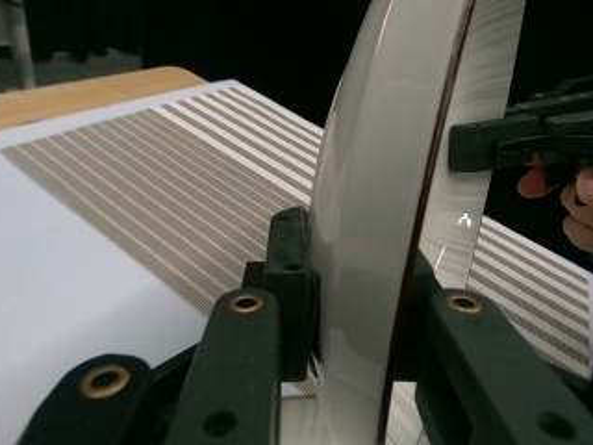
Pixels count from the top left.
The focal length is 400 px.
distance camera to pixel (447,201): 21.2cm.
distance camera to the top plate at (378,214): 6.7cm.
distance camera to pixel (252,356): 6.0cm.
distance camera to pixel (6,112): 36.5cm.
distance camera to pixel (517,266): 37.8cm.
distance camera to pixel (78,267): 25.0cm.
